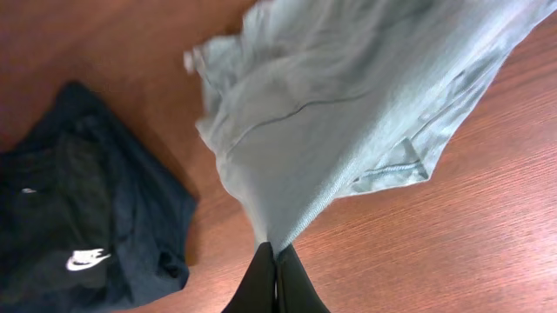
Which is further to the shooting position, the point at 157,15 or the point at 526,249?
the point at 157,15

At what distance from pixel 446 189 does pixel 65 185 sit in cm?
38.9

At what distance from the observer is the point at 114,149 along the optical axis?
0.985 ft

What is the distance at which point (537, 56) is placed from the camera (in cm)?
24.2

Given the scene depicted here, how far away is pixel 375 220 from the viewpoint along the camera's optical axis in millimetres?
286

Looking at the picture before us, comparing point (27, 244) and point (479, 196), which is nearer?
point (479, 196)

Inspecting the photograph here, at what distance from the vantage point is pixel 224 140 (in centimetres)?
30.3

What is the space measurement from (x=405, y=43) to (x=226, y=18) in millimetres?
181

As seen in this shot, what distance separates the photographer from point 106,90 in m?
0.338

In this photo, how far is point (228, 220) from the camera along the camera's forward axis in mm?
321

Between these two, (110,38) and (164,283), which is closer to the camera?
(164,283)

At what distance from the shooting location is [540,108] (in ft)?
0.805

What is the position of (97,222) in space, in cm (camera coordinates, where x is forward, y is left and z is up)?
(29.5, 19.2, -6.9)

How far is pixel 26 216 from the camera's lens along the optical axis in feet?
1.020

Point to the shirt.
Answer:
(349, 113)

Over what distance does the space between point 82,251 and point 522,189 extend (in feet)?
1.429

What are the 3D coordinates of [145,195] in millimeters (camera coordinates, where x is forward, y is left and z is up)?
(308, 147, -42)

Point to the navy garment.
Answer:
(148, 209)

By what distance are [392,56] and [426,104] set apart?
2.19 inches
